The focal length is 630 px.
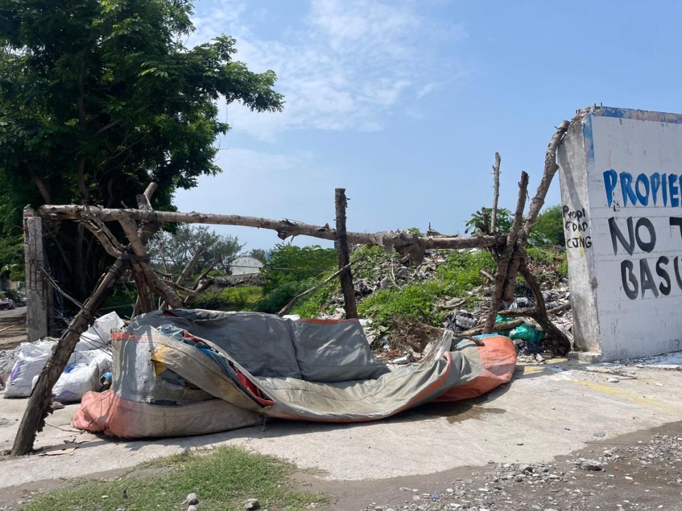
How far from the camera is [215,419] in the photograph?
5.68m

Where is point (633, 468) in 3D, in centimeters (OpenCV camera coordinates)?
(214, 156, 461)

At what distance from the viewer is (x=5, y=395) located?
27.5 ft

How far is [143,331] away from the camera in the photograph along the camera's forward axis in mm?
5872

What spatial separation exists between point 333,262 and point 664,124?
12327mm

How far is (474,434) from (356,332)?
2.06 meters

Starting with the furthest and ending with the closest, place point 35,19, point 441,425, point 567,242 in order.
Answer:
point 35,19 > point 567,242 > point 441,425

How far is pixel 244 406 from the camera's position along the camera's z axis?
18.8 feet

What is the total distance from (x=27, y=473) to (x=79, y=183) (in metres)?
12.6

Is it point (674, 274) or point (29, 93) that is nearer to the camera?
point (674, 274)

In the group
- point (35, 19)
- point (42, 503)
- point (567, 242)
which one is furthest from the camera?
point (35, 19)

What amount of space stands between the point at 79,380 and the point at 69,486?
11.5 feet

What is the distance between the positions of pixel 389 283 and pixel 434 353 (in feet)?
21.6

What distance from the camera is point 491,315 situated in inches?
326

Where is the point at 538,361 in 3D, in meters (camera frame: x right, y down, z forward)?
(2.62, 1.41, 8.35)

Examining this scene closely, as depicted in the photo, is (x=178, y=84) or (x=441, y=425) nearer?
(x=441, y=425)

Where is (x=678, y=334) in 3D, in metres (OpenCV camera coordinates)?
(4.68, 1.10, 8.77)

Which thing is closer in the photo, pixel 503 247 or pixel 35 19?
pixel 503 247

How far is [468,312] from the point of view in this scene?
1076cm

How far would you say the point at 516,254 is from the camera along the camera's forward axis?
8391mm

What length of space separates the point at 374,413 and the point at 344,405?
0.33 m

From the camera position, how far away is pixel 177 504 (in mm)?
4014

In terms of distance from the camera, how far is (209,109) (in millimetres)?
18408
